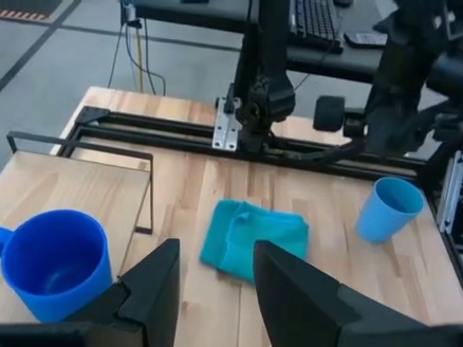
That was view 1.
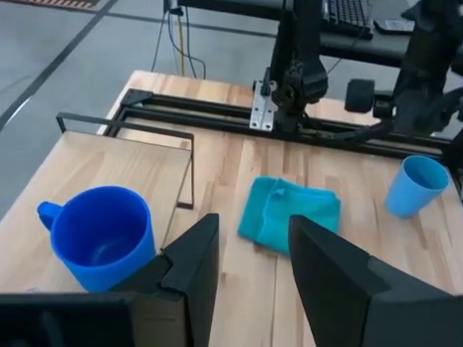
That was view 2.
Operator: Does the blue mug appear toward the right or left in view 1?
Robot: Left.
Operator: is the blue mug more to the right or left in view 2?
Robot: Left.
